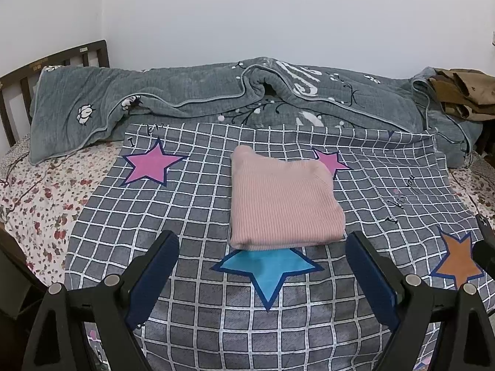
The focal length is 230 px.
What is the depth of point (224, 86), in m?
0.676
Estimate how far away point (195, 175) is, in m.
0.524
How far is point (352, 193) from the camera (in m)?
0.511
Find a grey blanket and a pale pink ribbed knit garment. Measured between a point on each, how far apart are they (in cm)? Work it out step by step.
Grey blanket: at (80, 107), depth ≈ 56.7 cm
Pale pink ribbed knit garment: at (283, 203), depth ≈ 39.7 cm
Gap across the image ≈ 71.4 cm
Depth gap = 56.7 - 39.7 = 17.0 cm
Distance = √(gap across the image² + depth gap²) = √(71.4² + 17.0²) = 73.4 cm
